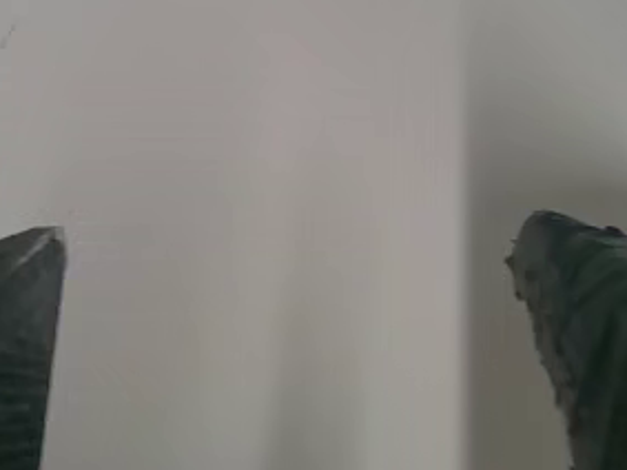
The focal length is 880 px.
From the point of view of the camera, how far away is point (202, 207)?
23.8cm

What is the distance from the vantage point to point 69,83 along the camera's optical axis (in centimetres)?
26.3

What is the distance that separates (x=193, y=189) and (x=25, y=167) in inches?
1.96

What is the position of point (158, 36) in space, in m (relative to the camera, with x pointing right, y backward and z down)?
(-0.050, -0.276, -0.064)

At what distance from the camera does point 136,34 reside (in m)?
0.276

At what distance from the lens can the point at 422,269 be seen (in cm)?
22.9

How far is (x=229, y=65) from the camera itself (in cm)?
27.0

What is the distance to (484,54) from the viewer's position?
0.275 meters

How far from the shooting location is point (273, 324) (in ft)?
0.717

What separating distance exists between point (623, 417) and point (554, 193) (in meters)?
0.170

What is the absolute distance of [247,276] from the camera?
226 mm

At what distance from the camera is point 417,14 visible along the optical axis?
0.934ft

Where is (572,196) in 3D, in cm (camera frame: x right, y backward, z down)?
(7.0, -24.6, -1.1)

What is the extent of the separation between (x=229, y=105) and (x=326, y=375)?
0.299 ft

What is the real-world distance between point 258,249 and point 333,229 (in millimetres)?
21

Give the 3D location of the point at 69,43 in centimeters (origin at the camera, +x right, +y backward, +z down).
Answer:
(-7.9, -27.3, -6.2)

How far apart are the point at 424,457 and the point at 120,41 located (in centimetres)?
15.9
